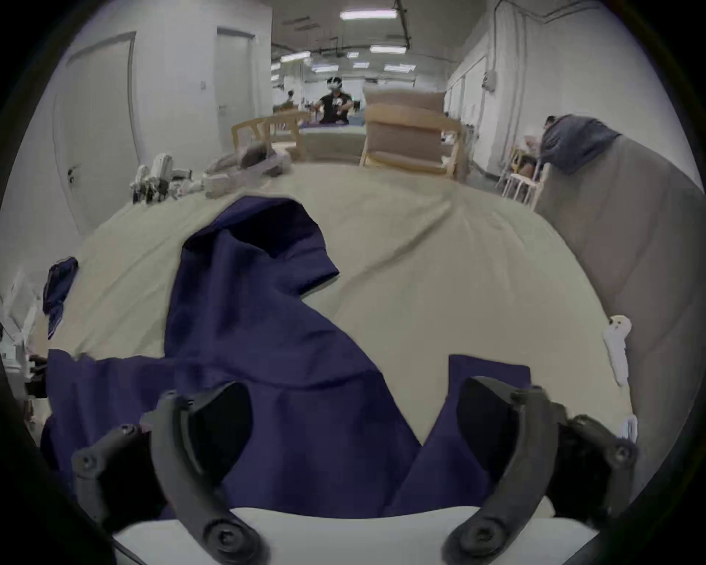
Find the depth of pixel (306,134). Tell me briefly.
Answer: 146.8 cm.
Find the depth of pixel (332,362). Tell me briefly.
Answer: 16.1 cm.
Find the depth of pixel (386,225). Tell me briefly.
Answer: 34.5 cm.
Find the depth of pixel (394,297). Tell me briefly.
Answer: 23.3 cm.
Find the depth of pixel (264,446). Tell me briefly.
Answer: 11.2 cm.
